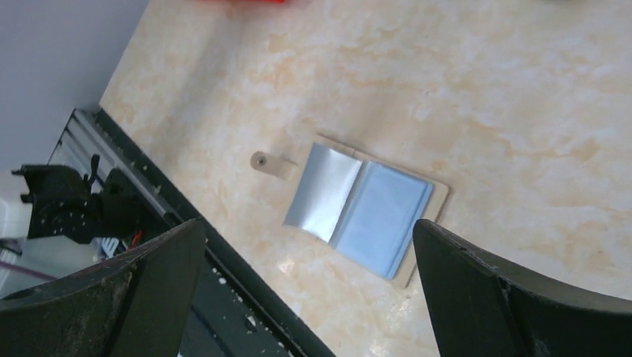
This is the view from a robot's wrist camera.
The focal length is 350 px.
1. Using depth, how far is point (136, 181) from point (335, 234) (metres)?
~0.356 m.
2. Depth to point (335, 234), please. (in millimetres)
~357 mm.
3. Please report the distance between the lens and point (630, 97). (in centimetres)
~26.3 cm.
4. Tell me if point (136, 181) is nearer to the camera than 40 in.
Yes.
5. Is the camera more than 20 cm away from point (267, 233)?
Yes.
